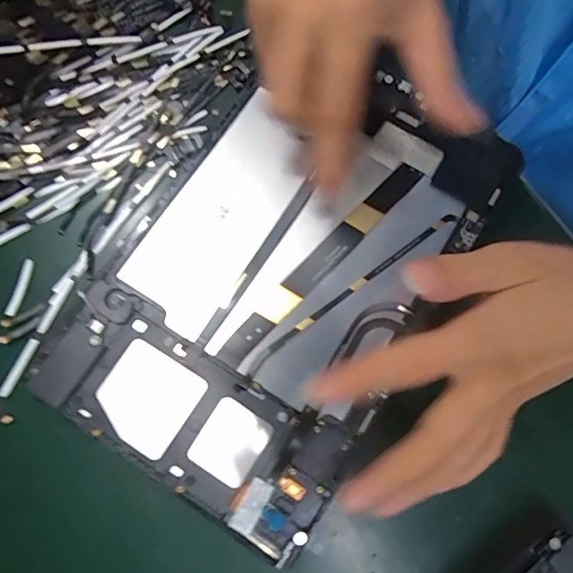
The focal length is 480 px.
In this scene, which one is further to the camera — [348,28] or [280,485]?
[280,485]

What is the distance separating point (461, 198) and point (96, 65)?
231 mm

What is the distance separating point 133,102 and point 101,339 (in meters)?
0.15

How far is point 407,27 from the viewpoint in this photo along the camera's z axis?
20.6 centimetres

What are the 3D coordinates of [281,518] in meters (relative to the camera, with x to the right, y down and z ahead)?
(-0.002, 0.102, 0.213)

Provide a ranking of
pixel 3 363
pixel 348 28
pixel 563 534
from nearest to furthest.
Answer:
pixel 348 28, pixel 563 534, pixel 3 363

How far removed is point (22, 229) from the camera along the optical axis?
0.910 feet

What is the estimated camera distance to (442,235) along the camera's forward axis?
24.9cm

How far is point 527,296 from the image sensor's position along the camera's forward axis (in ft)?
0.68

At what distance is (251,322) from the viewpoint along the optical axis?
0.782 feet

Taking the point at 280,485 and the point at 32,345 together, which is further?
the point at 32,345

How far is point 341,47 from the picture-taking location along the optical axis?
196 mm

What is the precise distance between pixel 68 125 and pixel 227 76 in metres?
0.10

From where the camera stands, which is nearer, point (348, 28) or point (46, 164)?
point (348, 28)

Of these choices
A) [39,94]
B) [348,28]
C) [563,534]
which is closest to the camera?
[348,28]

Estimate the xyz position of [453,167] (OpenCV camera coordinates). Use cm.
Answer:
(9.1, -6.5, 26.0)

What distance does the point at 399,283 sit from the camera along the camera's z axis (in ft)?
0.79

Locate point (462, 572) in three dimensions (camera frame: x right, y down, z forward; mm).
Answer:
(83, 134, 226)

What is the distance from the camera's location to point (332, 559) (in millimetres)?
238

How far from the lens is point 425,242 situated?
24.8 cm

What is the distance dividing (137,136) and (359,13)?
0.505 feet

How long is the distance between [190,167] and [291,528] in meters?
0.18

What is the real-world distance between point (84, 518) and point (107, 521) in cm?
1.1
